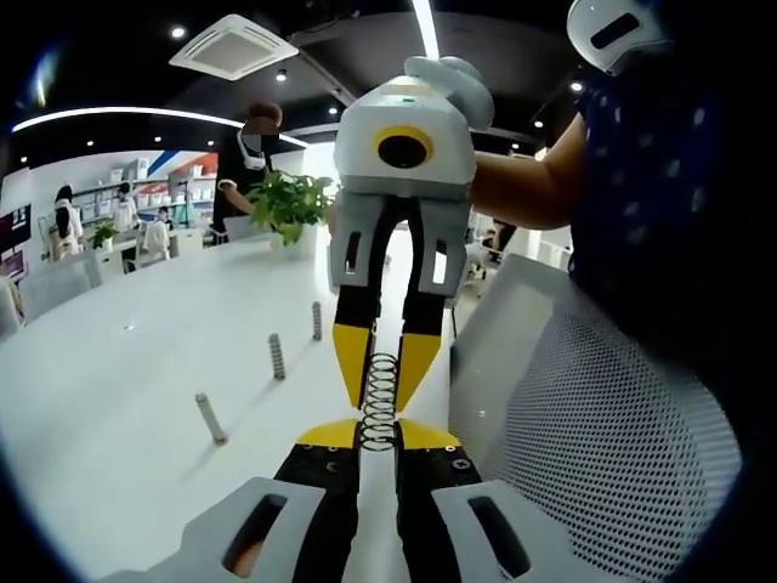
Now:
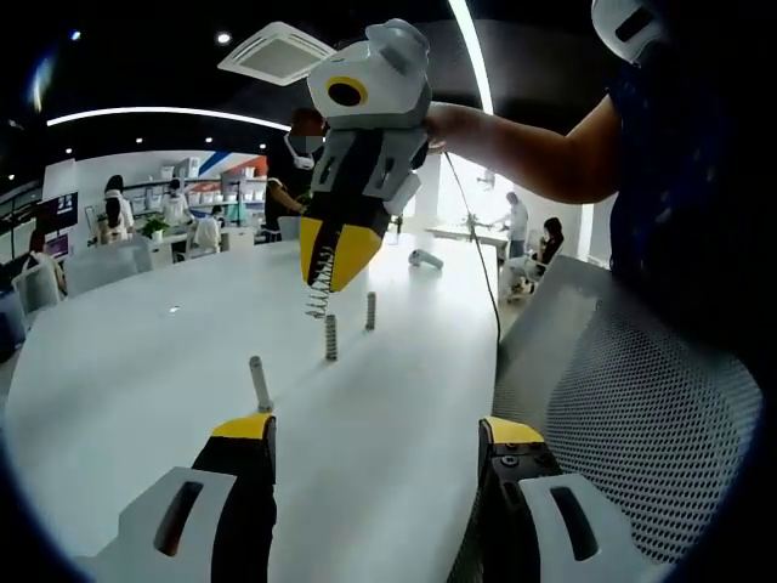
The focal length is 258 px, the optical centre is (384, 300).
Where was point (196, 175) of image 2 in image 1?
[144, 176]
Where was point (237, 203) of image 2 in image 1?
[185, 203]
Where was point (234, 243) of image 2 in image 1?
[183, 246]
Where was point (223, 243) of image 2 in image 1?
[172, 247]
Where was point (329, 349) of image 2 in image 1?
[276, 368]
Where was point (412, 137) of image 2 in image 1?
moved
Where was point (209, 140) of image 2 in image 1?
[158, 139]
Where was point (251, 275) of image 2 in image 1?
[199, 283]
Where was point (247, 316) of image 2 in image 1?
[195, 332]
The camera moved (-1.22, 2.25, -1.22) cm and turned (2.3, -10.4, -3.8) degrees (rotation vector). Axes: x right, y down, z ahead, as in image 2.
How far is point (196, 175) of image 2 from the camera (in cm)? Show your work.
In image 1: (144, 176)
Lens distortion: too large to triangulate
Estimated depth ≈ 321.8 cm
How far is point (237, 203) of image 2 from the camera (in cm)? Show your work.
In image 1: (185, 203)
Lens distortion: too large to triangulate
Estimated depth ≈ 336.0 cm
